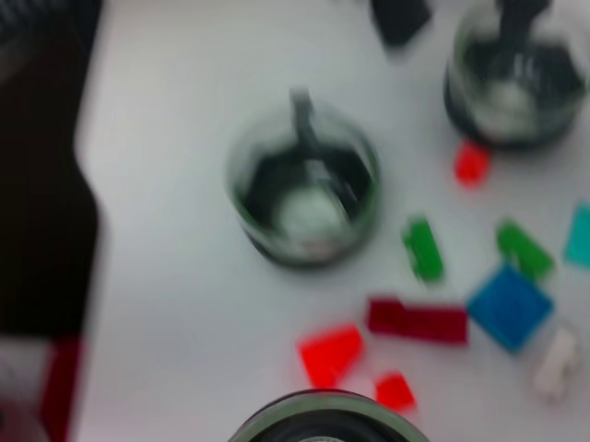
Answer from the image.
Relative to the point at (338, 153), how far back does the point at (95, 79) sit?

6.7cm.

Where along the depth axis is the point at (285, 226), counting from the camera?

31.4cm.

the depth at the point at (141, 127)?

35.2cm.

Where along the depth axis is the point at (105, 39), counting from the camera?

38.2cm.

